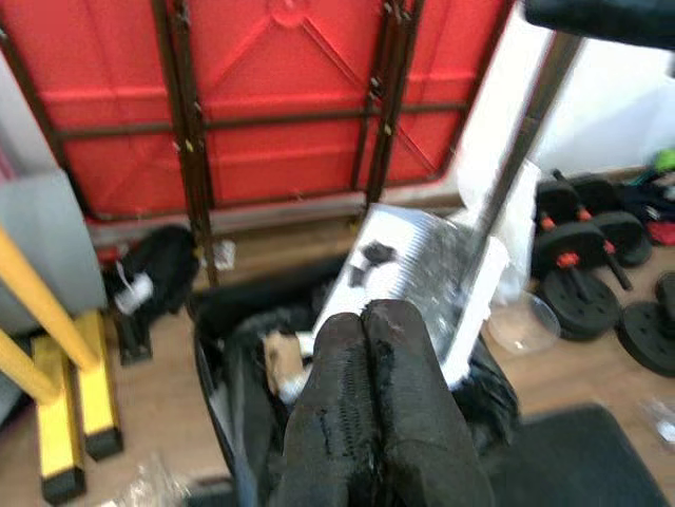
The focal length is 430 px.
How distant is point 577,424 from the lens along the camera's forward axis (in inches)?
37.86

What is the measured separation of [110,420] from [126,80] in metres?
0.615

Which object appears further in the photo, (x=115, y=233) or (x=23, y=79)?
(x=115, y=233)

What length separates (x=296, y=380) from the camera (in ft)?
2.478

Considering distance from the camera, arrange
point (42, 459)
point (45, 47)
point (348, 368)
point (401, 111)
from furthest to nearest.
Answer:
point (401, 111) → point (42, 459) → point (45, 47) → point (348, 368)

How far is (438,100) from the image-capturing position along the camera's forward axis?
949mm

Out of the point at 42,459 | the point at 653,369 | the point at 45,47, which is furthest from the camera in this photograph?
the point at 653,369

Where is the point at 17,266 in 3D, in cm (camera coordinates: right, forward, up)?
(-47.5, 61.0, -2.0)

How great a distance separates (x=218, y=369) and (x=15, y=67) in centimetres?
54.7

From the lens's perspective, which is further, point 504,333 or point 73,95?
point 504,333

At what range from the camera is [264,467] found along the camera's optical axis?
620mm

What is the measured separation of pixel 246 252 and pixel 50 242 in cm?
47.1

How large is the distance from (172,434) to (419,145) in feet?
2.722

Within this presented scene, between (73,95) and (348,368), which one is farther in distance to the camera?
(73,95)

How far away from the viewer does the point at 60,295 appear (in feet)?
2.410

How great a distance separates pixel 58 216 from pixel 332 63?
0.549 m

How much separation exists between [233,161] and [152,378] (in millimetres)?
495

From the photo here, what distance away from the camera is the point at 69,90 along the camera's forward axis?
0.687 m

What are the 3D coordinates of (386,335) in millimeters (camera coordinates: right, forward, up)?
(7, 78, -15)

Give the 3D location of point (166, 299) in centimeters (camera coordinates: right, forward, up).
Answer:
(-41.8, 98.5, -10.9)

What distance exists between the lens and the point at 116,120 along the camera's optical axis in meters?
0.747

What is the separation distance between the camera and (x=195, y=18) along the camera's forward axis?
26.23 inches

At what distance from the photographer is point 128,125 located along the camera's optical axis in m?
0.758
